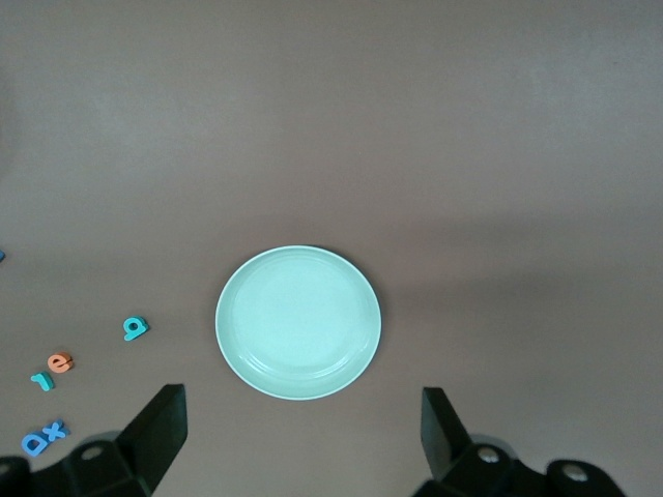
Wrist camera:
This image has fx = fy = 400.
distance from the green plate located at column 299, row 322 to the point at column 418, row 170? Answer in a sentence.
The estimated distance from the point at column 418, row 170 to the green plate located at column 299, row 322 is 234 mm.
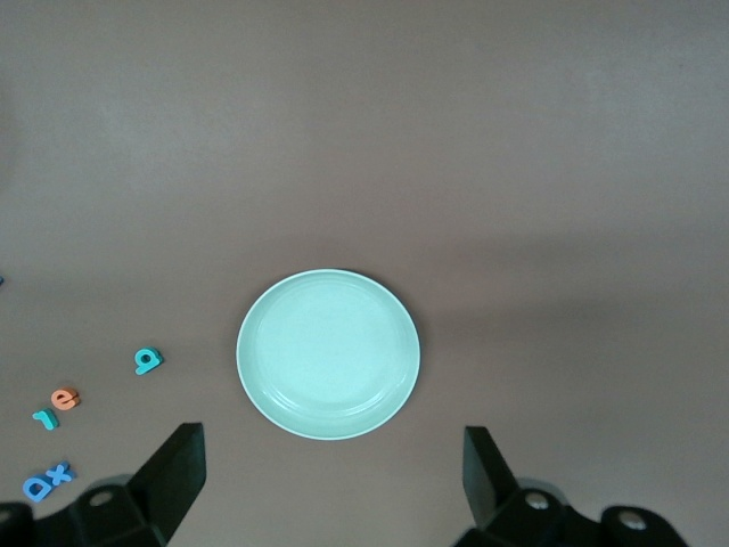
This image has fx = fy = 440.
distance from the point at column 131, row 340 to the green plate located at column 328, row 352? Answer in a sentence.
The estimated distance from the green plate located at column 328, row 352 to the point at column 131, row 340 is 225 mm.
